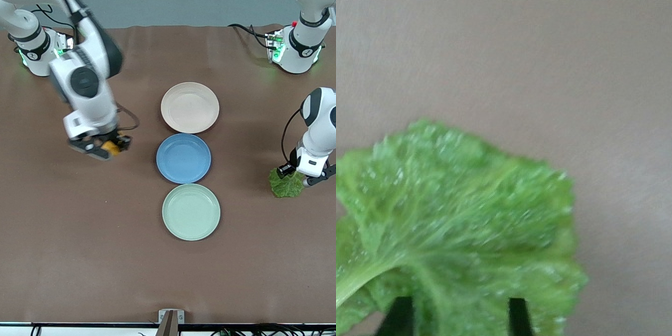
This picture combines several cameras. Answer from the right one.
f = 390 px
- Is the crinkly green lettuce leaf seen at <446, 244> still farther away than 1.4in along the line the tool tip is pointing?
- No.
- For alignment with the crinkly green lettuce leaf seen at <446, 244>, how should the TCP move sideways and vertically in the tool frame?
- Left: 0.2in and up: 1.4in.
